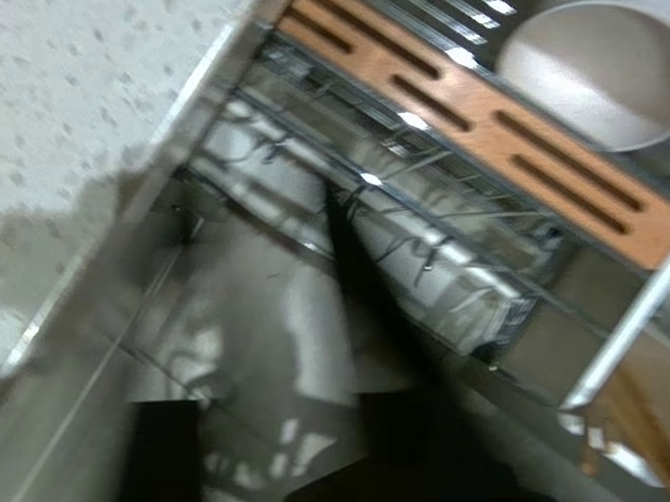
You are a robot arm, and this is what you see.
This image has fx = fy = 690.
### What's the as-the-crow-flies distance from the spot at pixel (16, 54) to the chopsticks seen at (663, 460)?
42.3 cm

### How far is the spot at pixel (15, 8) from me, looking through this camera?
16.2 cm

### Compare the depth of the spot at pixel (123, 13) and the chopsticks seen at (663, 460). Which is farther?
the chopsticks seen at (663, 460)

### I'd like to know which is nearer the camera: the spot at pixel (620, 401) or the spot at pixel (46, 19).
the spot at pixel (46, 19)

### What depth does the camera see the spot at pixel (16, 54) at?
16.4 cm

